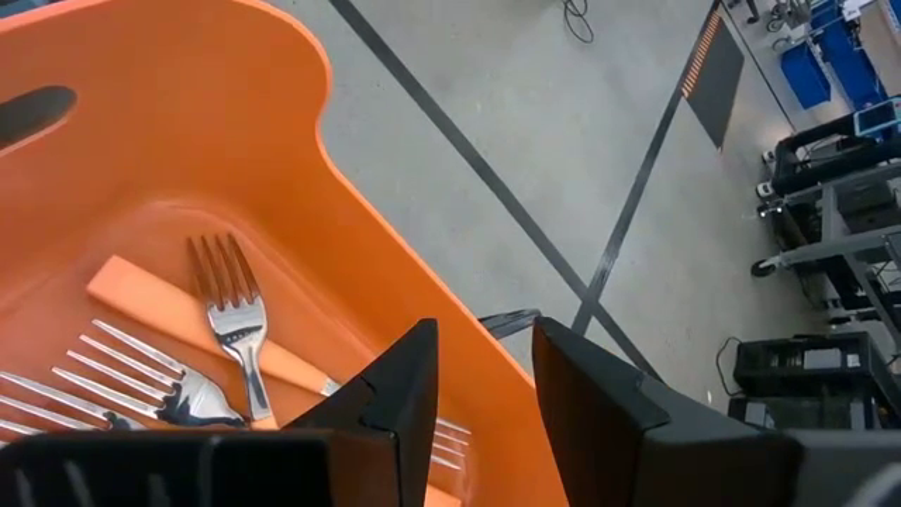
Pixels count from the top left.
### how far to the orange bin at (179, 154) from gripper tips in each direction
Roughly is fine.
left by 12 cm / up by 3 cm / forward by 9 cm

### Does aligning the hand with the silver fork at (235, 310) involve moving right?
no

